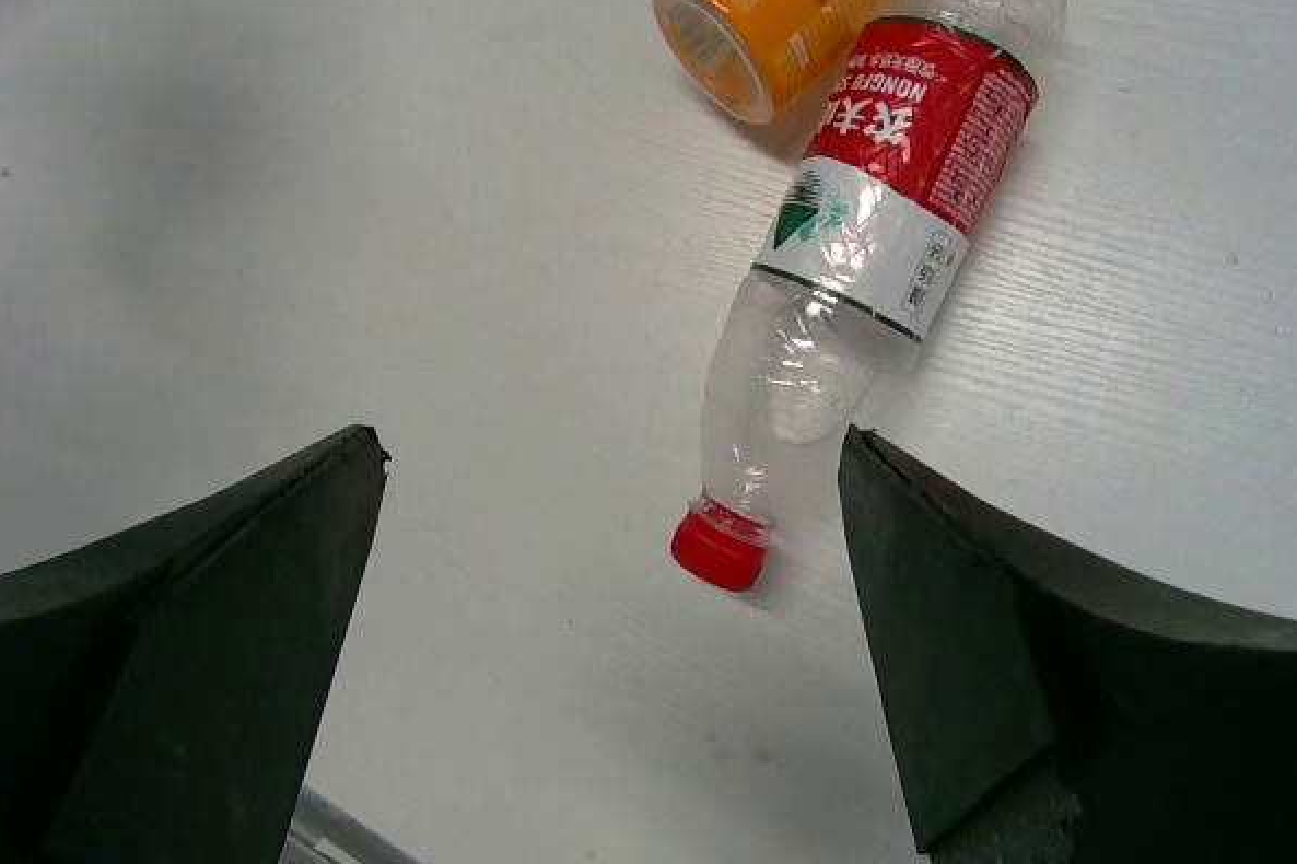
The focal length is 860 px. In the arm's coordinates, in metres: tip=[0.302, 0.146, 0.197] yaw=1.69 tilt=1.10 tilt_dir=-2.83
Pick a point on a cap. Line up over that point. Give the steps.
Cap: pixel (729, 563)
Spot straight below the gripper: (785, 475)
Offset right in the picture ≈ -0.018 m
Offset up in the picture ≈ -0.029 m
Picture right, in the arm's axes = (cos(yaw), sin(yaw)) = (cos(1.69), sin(1.69)) = (-0.119, 0.993)
Picture up, in the arm's axes = (-sin(yaw), cos(yaw)) = (-0.993, -0.119)
Move = offset right × picture right + offset up × picture up = -0.018 × (-0.119, 0.993) + (-0.029) × (-0.993, -0.119) = (0.031, -0.014) m
New position = tip + move = (0.302, 0.146) + (0.031, -0.014) = (0.333, 0.132) m
Distance to move = √(0.031² + (-0.014)²) = 0.034 m
Already lined up (within 0.02 m)? 0.034 ≥ 0.02, so no
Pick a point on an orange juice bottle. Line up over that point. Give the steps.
Orange juice bottle: pixel (764, 5)
Spot straight below the gripper: (785, 475)
Offset right in the picture ≈ 0.005 m, ignoring height (the point only appears left of the landing spot because of the viewpoint)
Offset up in the picture ≈ 0.148 m
Picture right, in the arm's axes = (cos(yaw), sin(yaw)) = (cos(1.69), sin(1.69)) = (-0.119, 0.993)
Picture up, in the arm's axes = (-sin(yaw), cos(yaw)) = (-0.993, -0.119)
Move = offset right × picture right + offset up × picture up = 0.005 × (-0.119, 0.993) + 0.148 × (-0.993, -0.119) = (-0.148, -0.013) m
New position = tip + move = (0.302, 0.146) + (-0.148, -0.013) = (0.154, 0.133) m
Distance to move = √((-0.148)² + (-0.013)²) = 0.149 m
Already lined up (within 0.02 m)? 0.149 ≥ 0.02, so no
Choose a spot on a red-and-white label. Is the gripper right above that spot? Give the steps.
Red-and-white label: pixel (930, 103)
Spot straight below the gripper: (785, 475)
Offset right in the picture ≈ 0.054 m
Offset up in the picture ≈ 0.110 m
Picture right, in the arm's axes = (cos(yaw), sin(yaw)) = (cos(1.69), sin(1.69)) = (-0.119, 0.993)
Picture up, in the arm's axes = (-sin(yaw), cos(yaw)) = (-0.993, -0.119)
Move = offset right × picture right + offset up × picture up = 0.054 × (-0.119, 0.993) + 0.110 × (-0.993, -0.119) = (-0.116, 0.041) m
New position = tip + move = (0.302, 0.146) + (-0.116, 0.041) = (0.186, 0.187) m
Distance to move = √((-0.116)² + 0.041²) = 0.123 m
Lined up (within 0.02 m)? 0.123 ≥ 0.02, so no
